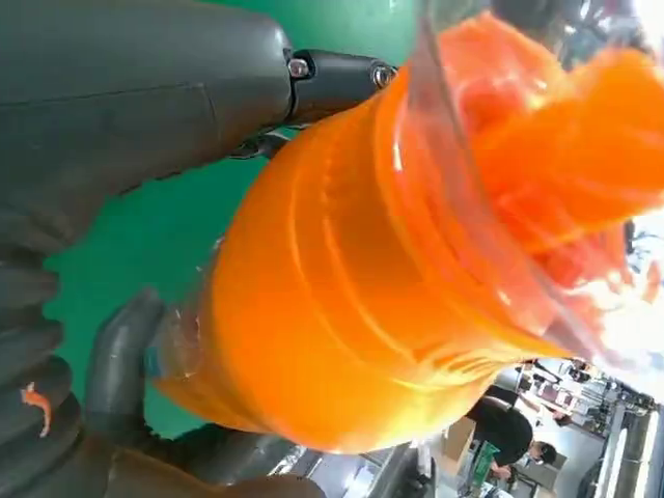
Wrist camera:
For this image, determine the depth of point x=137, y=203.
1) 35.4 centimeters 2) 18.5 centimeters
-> 1
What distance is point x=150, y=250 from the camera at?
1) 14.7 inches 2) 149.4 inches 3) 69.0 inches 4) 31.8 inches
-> 1
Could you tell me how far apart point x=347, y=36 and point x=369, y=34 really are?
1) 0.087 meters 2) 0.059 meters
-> 2
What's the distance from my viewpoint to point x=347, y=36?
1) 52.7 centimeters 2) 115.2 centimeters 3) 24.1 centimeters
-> 1
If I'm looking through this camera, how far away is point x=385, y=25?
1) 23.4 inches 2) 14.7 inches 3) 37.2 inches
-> 1
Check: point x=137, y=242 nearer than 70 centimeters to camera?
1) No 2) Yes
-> 2
